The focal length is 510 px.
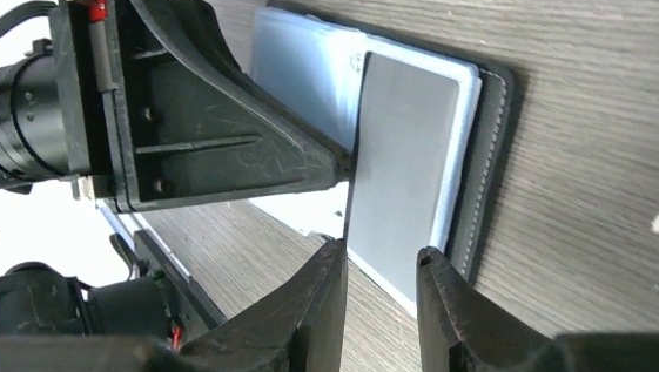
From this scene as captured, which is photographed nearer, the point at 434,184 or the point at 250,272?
the point at 434,184

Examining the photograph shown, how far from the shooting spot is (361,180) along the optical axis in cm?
20.9

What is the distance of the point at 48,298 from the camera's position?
40.0 cm

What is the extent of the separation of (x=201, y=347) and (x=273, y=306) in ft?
0.069

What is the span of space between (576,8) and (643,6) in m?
0.018

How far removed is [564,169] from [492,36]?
49 millimetres

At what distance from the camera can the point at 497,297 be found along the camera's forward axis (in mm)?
170

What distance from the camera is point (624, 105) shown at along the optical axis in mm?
126

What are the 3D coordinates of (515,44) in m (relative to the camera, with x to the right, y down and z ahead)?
(0.057, -0.044, 0.151)

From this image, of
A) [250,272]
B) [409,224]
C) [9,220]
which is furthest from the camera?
[9,220]

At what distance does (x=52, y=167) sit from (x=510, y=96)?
0.200 meters

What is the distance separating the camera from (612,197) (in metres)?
0.131

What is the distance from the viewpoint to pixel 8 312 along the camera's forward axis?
382mm

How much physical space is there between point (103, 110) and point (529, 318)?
0.182 meters

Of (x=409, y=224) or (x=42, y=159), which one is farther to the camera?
(x=42, y=159)

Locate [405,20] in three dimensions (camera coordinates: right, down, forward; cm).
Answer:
(2.9, -6.2, 19.0)

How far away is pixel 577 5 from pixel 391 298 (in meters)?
0.137

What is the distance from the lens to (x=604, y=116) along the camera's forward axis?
13.1 cm

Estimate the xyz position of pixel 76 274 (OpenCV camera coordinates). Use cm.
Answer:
(-33.4, 11.8, 71.8)

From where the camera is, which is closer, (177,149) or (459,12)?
(459,12)

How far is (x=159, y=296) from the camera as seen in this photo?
0.449 meters

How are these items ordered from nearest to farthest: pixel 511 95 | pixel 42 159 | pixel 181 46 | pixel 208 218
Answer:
pixel 511 95, pixel 181 46, pixel 42 159, pixel 208 218

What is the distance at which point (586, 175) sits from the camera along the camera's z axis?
13.7cm
